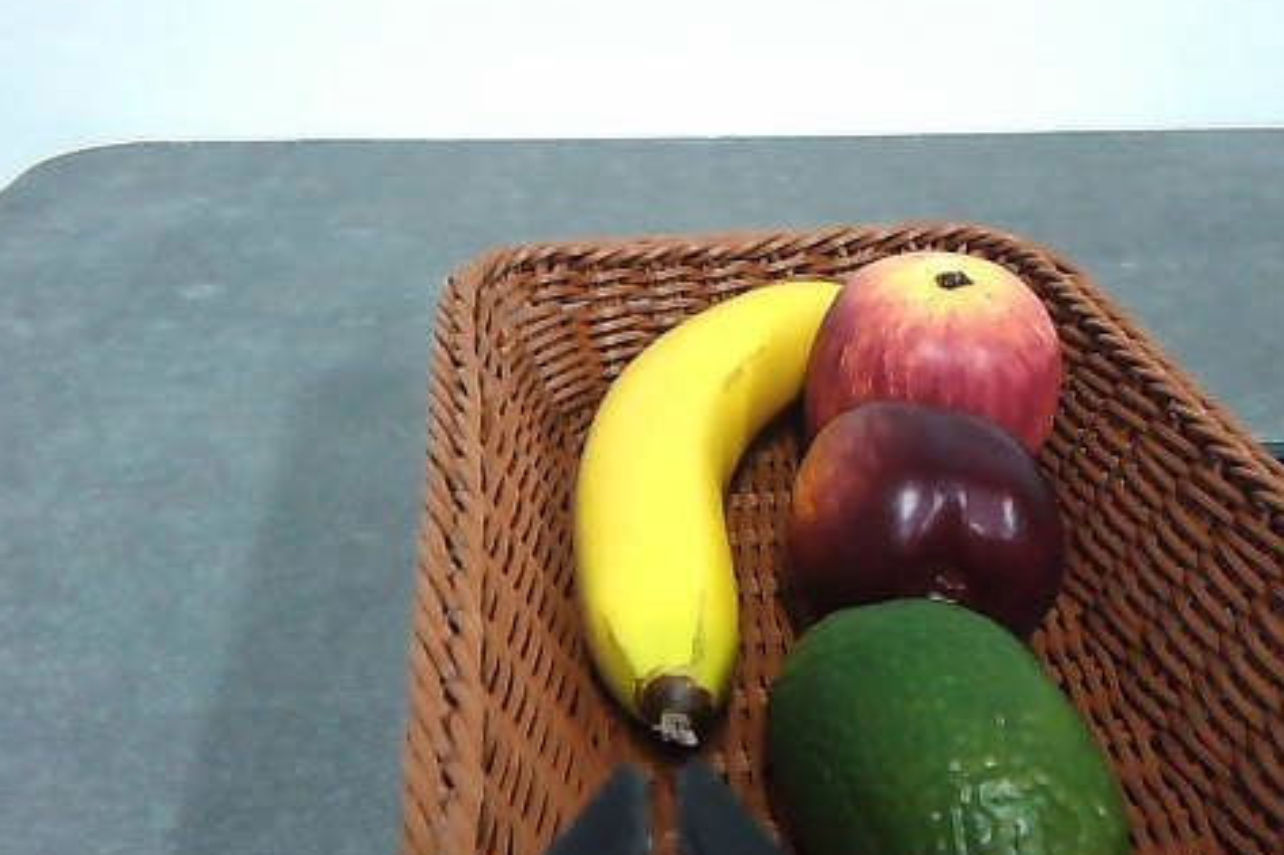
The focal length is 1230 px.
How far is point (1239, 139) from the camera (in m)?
0.709
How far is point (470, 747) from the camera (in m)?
0.212
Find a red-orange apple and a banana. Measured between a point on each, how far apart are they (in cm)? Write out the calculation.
Red-orange apple: pixel (924, 327), depth ≈ 32.3 cm
Banana: pixel (677, 422), depth ≈ 32.9 cm
Difference in the image plane ≈ 6.9 cm
Depth difference = 32.9 - 32.3 = 0.6 cm
Distance = sqrt(difference in the image plane^2 + depth difference^2) = sqrt(6.9^2 + 0.6^2) = 6.9 cm
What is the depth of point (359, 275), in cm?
53.7
